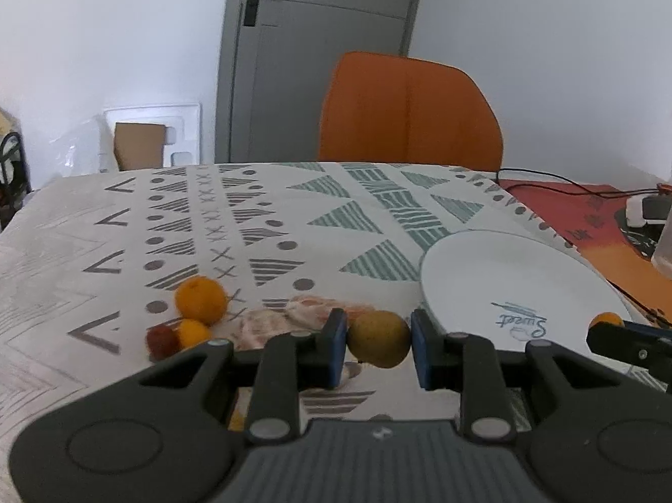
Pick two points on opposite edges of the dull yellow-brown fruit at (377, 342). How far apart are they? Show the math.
True size ≈ 2.0 cm
Endpoints: (373, 365), (384, 311)
Size in the image = √((384 − 373)² + (365 − 311)²) = 55 px
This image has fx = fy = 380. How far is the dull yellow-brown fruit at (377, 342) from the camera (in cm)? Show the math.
Distance = focal length × true size / size in the image = 380 × 2.0 / 55 = 13.8 cm
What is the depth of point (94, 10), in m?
1.022
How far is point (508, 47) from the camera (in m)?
1.166
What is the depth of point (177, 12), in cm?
121.4
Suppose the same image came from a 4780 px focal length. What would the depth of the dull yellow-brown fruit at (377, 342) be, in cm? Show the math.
Distance = focal length × true size / size in the image = 4780 × 2.0 / 55 = 173.8 cm
